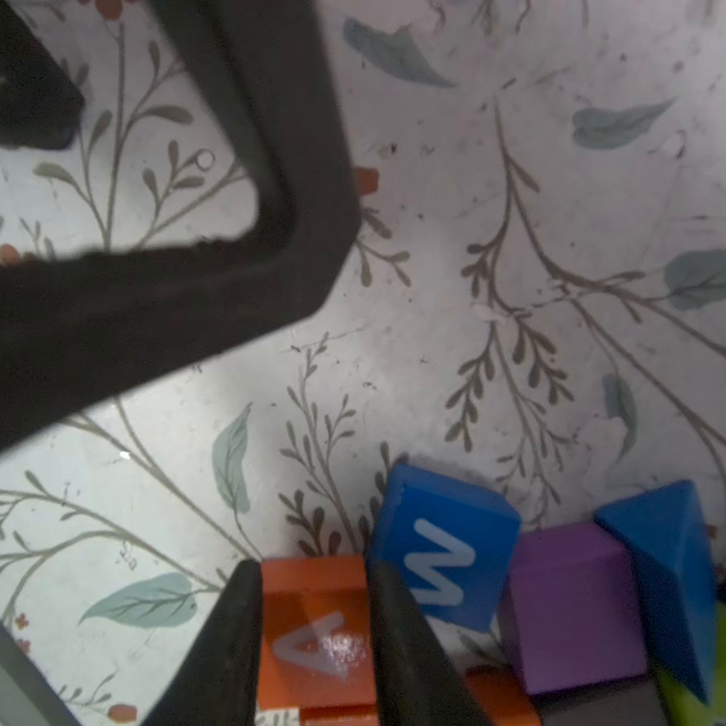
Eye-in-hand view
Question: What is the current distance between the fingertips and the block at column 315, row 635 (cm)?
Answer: 1.4cm

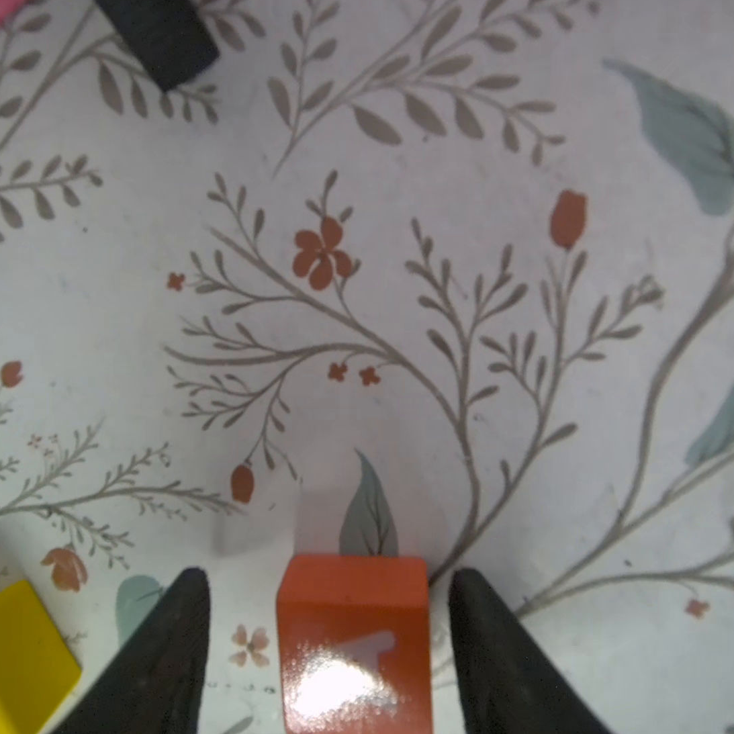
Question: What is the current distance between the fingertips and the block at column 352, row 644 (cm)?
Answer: 1.0cm

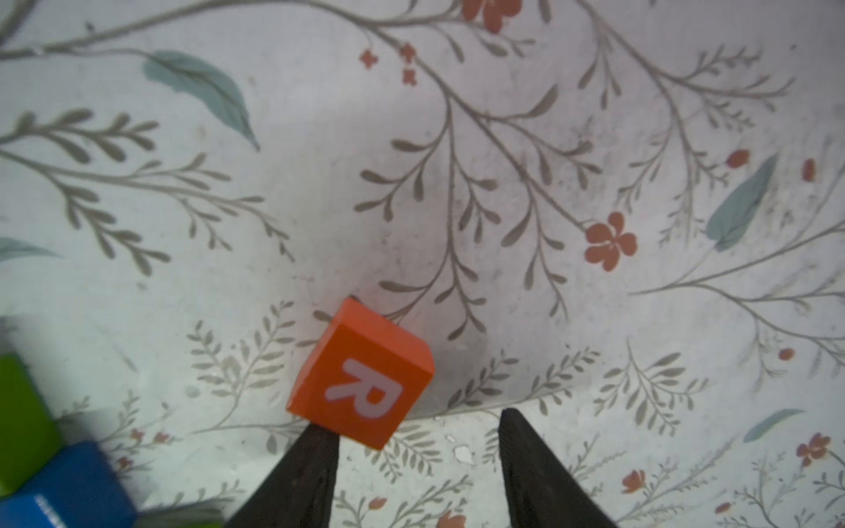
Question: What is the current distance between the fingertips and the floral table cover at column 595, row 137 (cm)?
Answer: 10.0cm

